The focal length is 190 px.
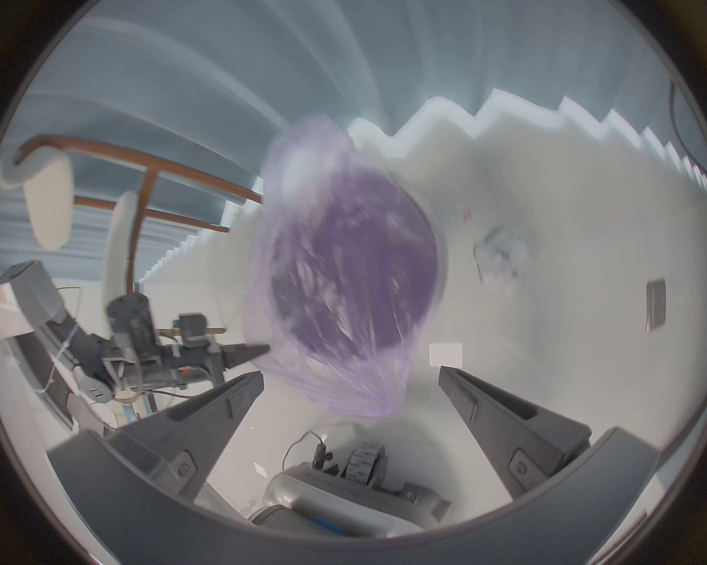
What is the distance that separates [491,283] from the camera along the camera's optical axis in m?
0.309

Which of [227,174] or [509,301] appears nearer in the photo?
[509,301]

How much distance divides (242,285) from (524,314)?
74.1cm

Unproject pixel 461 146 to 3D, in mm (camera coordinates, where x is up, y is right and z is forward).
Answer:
(322, 257, 354)

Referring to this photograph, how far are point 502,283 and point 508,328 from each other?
0.086m

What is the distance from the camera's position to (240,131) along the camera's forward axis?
1.115 ft

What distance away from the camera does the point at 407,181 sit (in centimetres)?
41.1

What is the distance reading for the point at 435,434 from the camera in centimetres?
30.9

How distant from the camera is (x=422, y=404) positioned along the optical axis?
327 millimetres

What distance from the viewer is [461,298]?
33.1 cm

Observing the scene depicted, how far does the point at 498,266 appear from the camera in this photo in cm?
30.2

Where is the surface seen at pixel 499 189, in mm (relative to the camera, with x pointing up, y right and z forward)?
(199, 312, 319)

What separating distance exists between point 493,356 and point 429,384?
5.30 inches

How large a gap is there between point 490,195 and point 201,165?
26.83 inches

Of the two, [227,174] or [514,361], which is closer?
[514,361]

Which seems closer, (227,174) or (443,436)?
(443,436)

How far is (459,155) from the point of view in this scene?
0.357m

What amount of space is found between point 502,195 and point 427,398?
0.445 m

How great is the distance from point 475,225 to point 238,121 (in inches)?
22.93

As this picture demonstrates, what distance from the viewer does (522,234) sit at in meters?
0.296

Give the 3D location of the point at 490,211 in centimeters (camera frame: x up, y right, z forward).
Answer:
(15.0, 28.7, 33.1)
